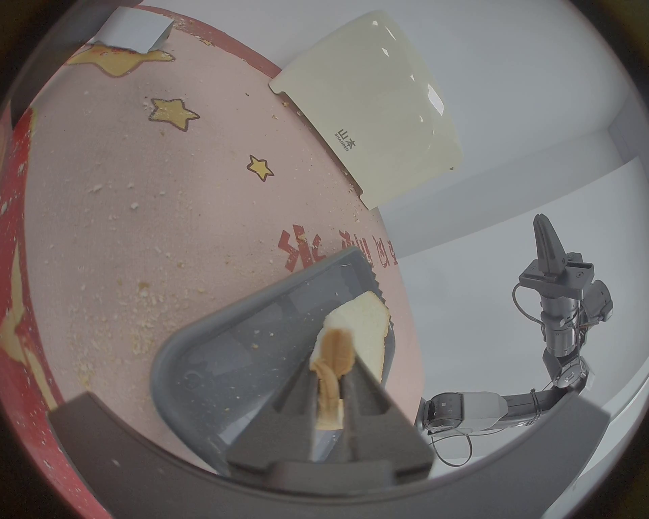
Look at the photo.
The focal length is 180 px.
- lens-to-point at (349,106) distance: 159 millimeters
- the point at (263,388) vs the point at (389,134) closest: the point at (263,388)
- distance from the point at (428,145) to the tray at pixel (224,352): 279 millimeters
